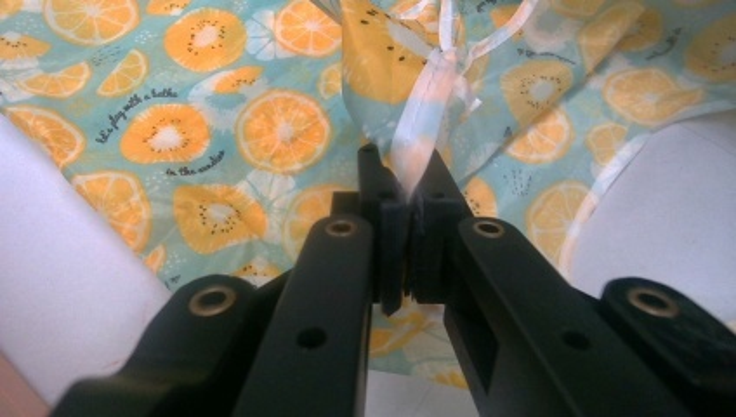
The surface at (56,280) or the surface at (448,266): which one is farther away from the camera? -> The surface at (56,280).
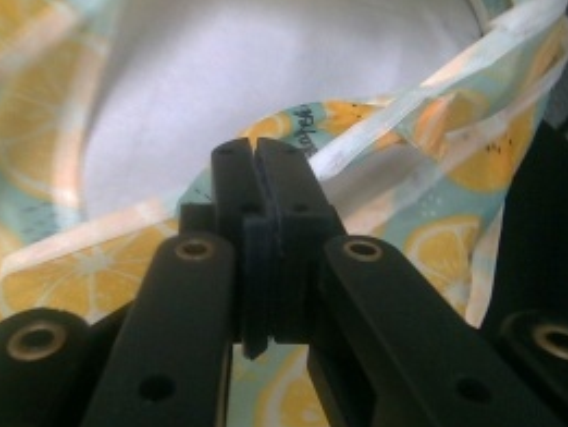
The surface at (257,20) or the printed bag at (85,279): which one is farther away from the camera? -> The surface at (257,20).
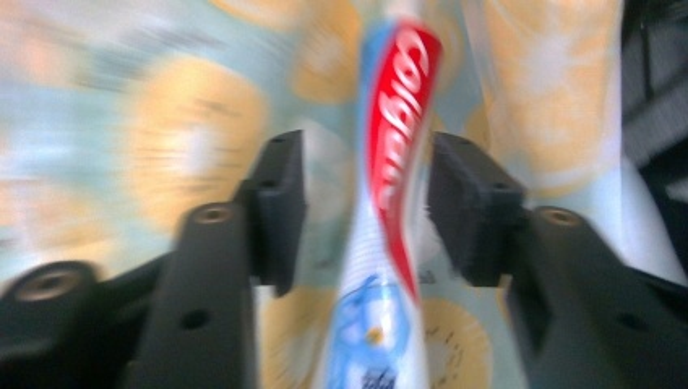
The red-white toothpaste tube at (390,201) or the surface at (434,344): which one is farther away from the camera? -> The surface at (434,344).
